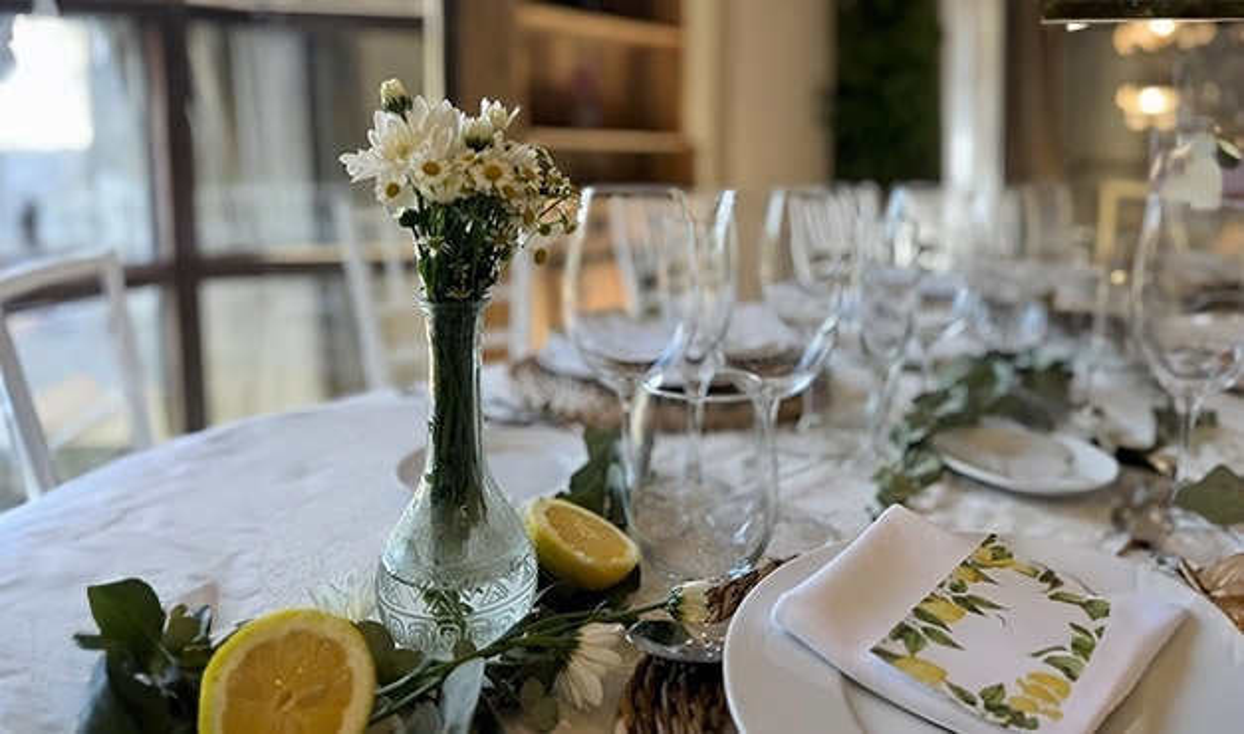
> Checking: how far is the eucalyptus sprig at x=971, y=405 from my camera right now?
The camera is separated from the eucalyptus sprig at x=971, y=405 by 1071 millimetres.
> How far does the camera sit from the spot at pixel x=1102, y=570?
Looking through the camera, the spot at pixel x=1102, y=570 is about 795 millimetres away.
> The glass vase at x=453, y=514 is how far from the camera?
In camera coordinates, the glass vase at x=453, y=514 has a depth of 756 millimetres.
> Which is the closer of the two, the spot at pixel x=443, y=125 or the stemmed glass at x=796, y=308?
In this photo, of the spot at pixel x=443, y=125 and the stemmed glass at x=796, y=308, the one closer to the camera is the spot at pixel x=443, y=125.
